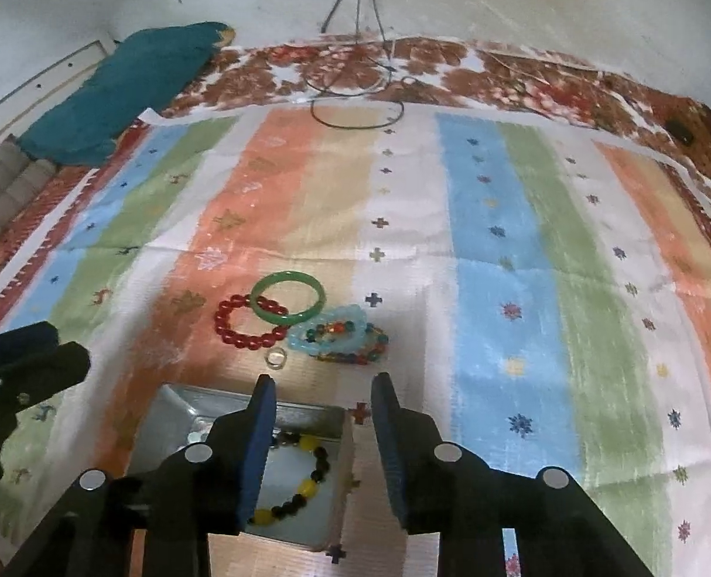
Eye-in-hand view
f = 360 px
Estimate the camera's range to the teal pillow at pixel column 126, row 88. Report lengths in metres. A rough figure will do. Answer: about 0.65 meters
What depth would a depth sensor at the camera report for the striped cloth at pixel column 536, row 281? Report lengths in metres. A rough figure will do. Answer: about 0.35 meters
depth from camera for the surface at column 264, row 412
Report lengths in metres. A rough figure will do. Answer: about 0.10 meters
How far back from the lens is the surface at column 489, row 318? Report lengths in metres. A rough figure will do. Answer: about 0.33 meters
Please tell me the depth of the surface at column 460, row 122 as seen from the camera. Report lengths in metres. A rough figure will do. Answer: about 0.59 meters
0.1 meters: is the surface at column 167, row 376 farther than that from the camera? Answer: yes
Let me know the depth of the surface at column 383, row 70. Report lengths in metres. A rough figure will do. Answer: about 0.73 meters
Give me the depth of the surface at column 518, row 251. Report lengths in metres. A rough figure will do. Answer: about 0.38 meters
